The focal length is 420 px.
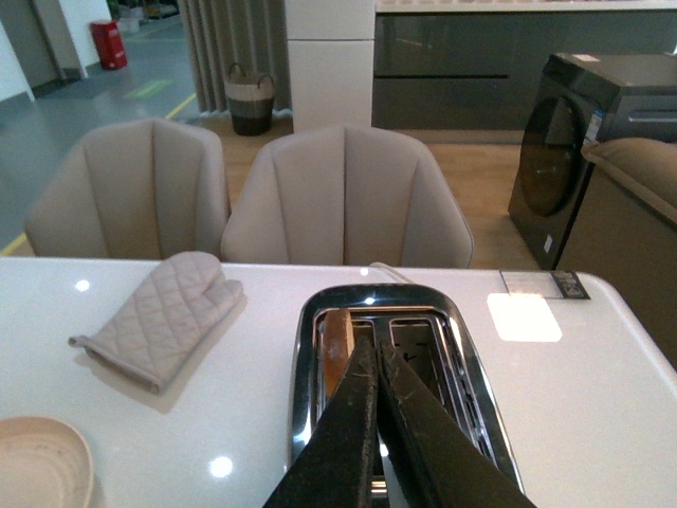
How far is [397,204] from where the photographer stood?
2.905 ft

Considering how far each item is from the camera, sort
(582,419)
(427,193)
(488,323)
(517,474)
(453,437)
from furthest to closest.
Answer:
(427,193), (488,323), (582,419), (517,474), (453,437)

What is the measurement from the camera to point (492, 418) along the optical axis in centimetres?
30.2

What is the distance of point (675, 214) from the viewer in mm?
1140

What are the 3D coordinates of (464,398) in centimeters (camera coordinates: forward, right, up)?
(32.0, 9.6, -10.7)

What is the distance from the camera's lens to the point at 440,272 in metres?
0.755

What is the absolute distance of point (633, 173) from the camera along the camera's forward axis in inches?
52.17

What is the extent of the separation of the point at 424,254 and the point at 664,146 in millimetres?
1071

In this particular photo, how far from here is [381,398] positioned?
85mm

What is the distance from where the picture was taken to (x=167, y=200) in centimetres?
94.9

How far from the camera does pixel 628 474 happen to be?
18.32 inches

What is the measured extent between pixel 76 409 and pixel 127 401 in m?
0.060

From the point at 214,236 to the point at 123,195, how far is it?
27.4cm

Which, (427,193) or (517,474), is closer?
(517,474)

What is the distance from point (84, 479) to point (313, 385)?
302mm

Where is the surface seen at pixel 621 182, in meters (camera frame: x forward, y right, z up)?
(1.374, 0.932, 0.251)

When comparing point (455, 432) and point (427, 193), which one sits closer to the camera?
point (455, 432)

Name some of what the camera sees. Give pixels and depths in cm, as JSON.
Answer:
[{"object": "boxy white toaster", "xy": [456, 366], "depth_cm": 34.7}]
